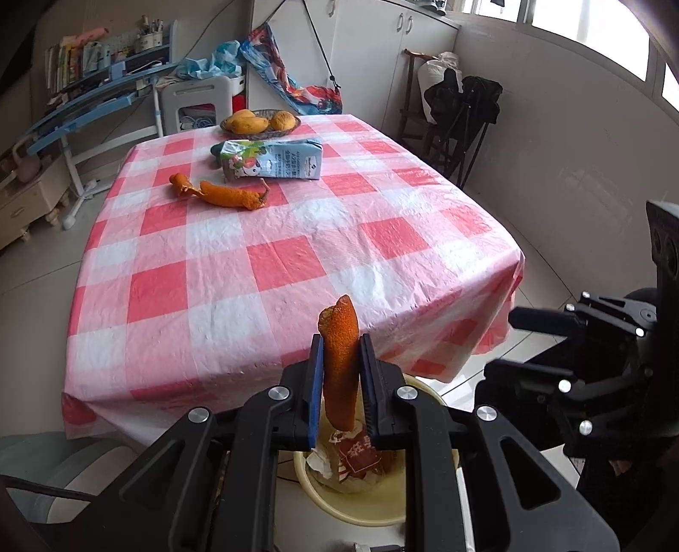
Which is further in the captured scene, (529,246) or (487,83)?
(529,246)

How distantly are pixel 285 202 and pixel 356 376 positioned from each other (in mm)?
215

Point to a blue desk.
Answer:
(100, 97)

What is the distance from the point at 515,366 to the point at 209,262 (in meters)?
0.230

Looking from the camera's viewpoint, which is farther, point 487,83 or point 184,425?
point 487,83

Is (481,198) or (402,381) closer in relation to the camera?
(402,381)

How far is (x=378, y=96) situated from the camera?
1216 millimetres

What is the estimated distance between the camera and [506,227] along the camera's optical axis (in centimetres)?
116.9

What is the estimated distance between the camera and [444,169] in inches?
52.23

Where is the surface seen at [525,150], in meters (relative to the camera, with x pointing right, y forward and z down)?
(0.941, 0.973, -0.634)

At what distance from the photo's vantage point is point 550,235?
0.988 m

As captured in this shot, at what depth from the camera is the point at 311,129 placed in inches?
17.48

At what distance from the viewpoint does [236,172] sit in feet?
0.888

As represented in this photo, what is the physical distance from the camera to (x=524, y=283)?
3.012 ft

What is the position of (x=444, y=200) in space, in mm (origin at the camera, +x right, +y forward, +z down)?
(139, 318, -99)

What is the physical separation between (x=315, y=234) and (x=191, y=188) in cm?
15.5

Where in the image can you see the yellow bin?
[382, 507]

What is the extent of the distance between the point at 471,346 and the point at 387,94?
142.7 cm

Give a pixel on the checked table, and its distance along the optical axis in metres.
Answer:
(296, 255), 0.222 metres

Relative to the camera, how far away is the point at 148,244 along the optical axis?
205mm

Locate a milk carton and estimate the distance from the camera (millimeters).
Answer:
(271, 160), 281 millimeters
